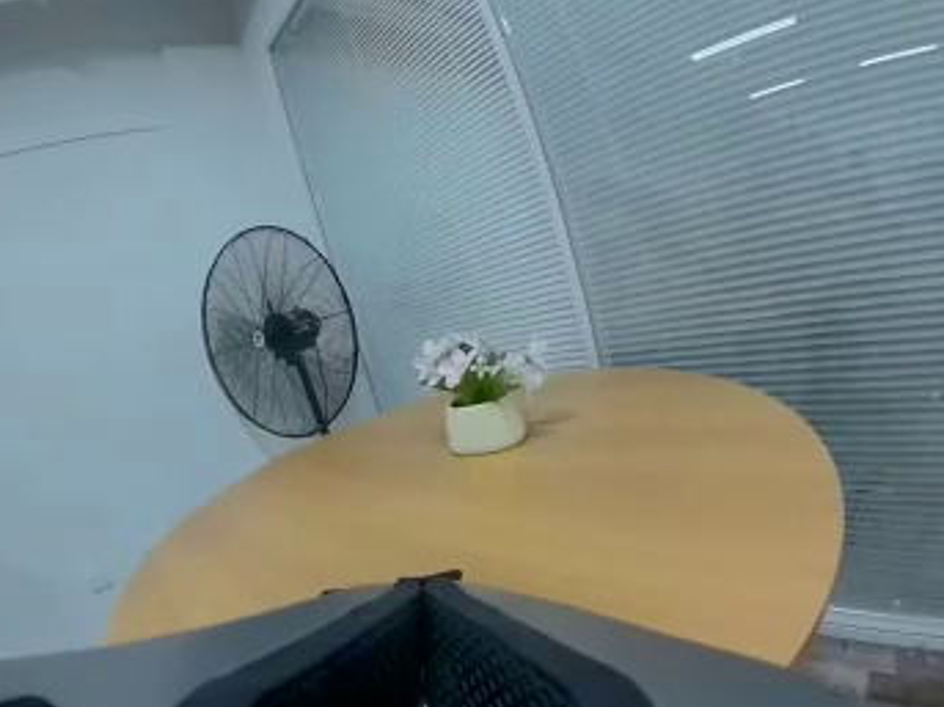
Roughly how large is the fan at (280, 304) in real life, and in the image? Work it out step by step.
Physical size ~ 74.9 cm
Edge pixels: (280, 229), (280, 433)
Apparent size = 433 - 229 = 204 px
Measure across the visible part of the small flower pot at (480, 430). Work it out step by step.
Physical size ~ 12.2 cm
Edge pixels: (446, 433), (525, 419)
Apparent size = sqrt((525 - 446)**2 + (433 - 419)**2) = 80 px
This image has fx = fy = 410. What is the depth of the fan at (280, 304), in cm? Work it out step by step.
Distance = focal length * physical size / apparent size = 410 * 74.9 / 204 = 150.5 cm
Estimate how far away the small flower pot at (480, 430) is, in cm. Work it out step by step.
Distance = focal length * physical size / apparent size = 410 * 12.2 / 80 = 62.5 cm
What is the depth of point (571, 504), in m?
0.416
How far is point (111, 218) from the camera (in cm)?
138.5
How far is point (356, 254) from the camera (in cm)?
159.8
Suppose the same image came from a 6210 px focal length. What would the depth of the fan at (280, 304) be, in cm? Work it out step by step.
Distance = focal length * physical size / apparent size = 6210 * 74.9 / 204 = 2280.0 cm
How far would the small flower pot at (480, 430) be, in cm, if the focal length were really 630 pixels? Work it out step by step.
Distance = focal length * physical size / apparent size = 630 * 12.2 / 80 = 96.1 cm
